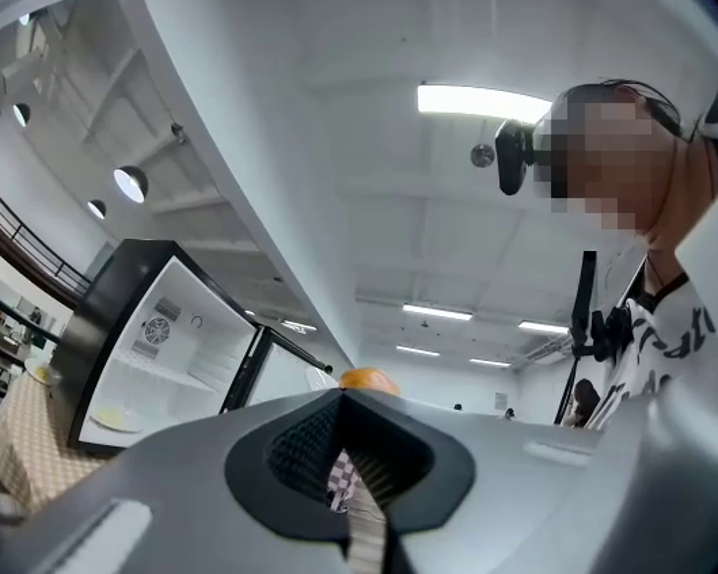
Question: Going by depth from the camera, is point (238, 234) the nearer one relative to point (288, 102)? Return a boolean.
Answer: False

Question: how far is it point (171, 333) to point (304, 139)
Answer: Roughly 2.10 m.

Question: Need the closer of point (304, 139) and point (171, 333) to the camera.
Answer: Point (171, 333).

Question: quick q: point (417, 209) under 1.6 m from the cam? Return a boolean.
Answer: False

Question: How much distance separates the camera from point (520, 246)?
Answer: Roughly 2.56 m.

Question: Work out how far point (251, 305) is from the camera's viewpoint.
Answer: Roughly 5.35 m.

